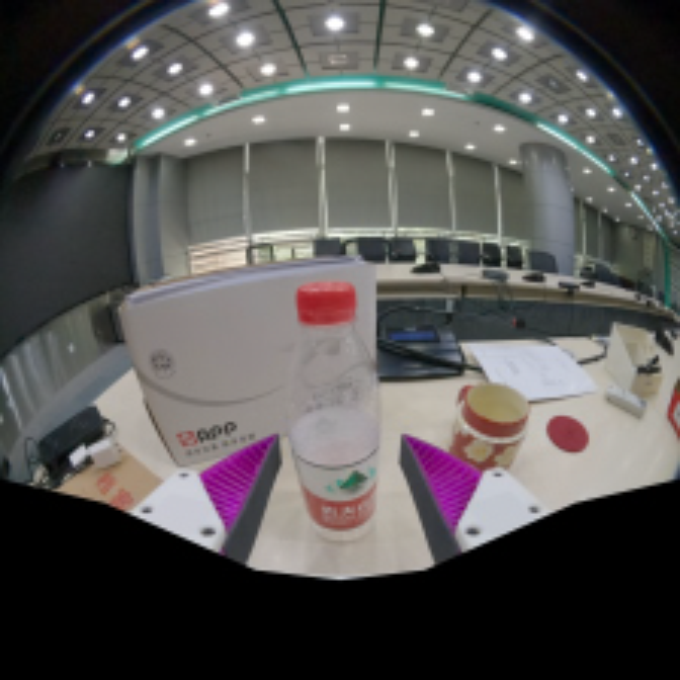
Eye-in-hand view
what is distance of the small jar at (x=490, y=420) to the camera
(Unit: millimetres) I'd say 215mm.
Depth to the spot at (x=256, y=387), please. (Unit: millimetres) I'd estimate 290mm.
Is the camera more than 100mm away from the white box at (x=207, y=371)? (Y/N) Y.
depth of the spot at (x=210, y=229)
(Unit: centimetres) It's 434.2cm away.
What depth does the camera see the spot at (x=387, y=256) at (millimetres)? Estimated at 4622mm.
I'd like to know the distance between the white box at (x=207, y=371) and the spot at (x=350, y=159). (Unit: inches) That's roughly 206.6in.
